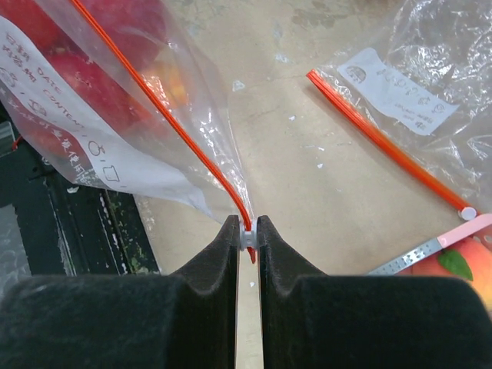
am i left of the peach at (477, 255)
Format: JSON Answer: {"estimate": true}
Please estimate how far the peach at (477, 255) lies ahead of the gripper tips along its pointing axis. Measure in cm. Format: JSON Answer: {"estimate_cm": 4.2}
